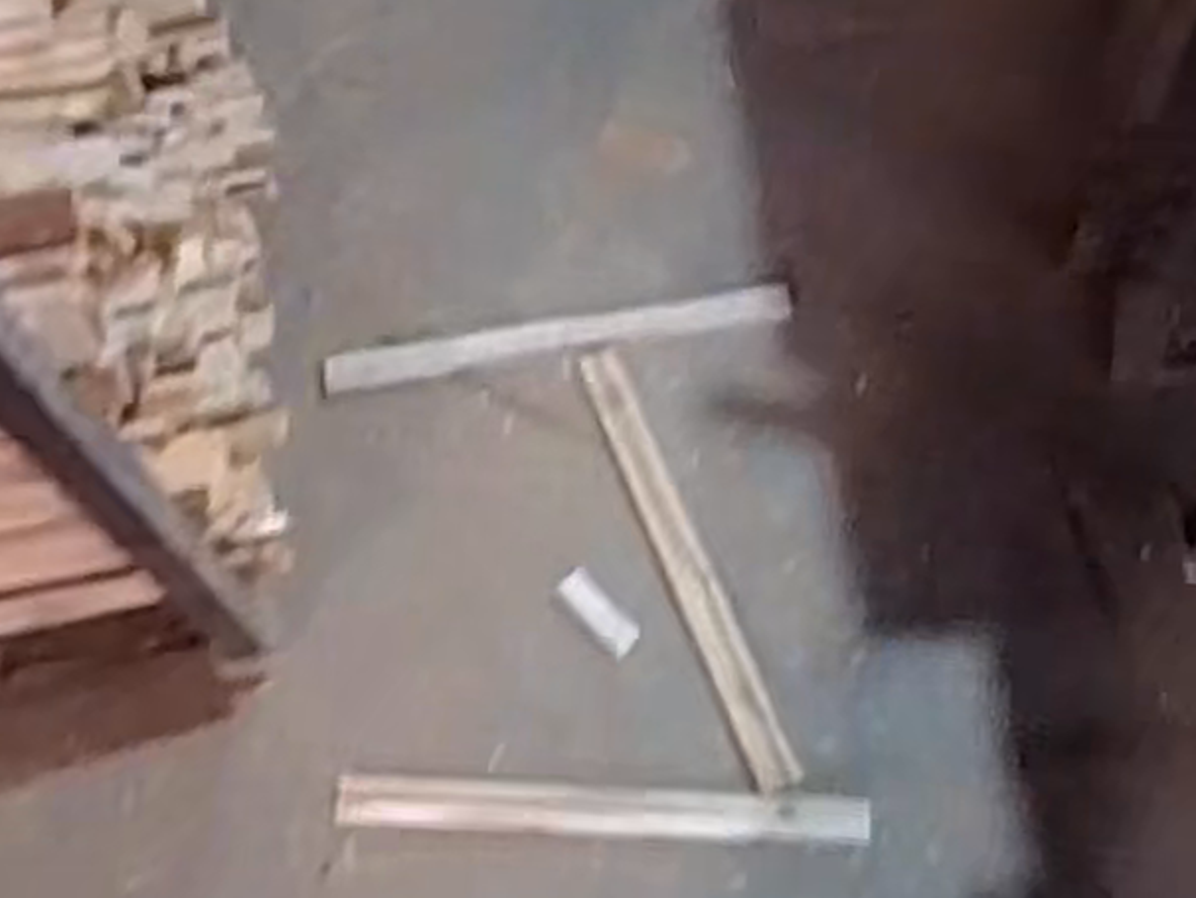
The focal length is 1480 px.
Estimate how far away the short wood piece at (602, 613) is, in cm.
144.7
